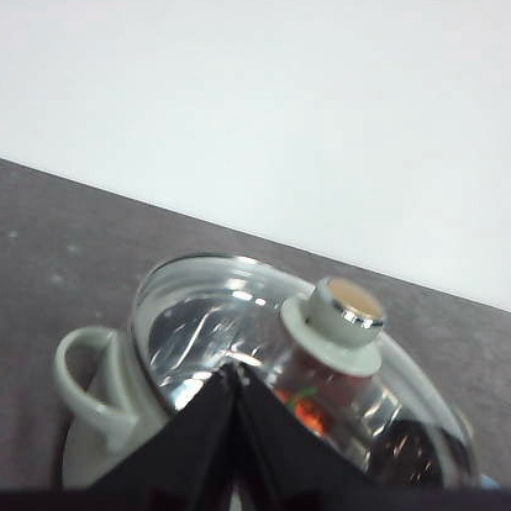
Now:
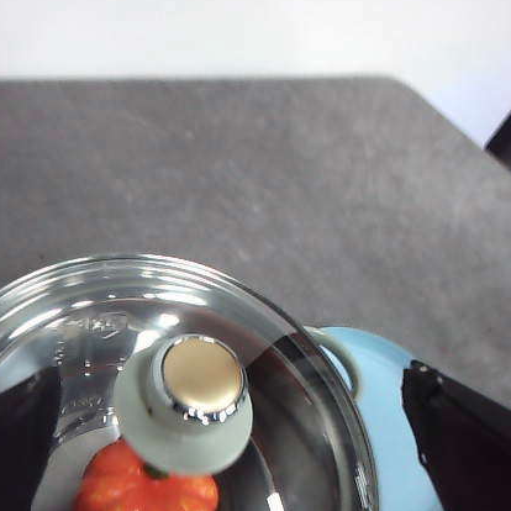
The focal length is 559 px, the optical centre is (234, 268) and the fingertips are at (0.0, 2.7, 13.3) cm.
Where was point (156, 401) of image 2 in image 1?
[317, 305]
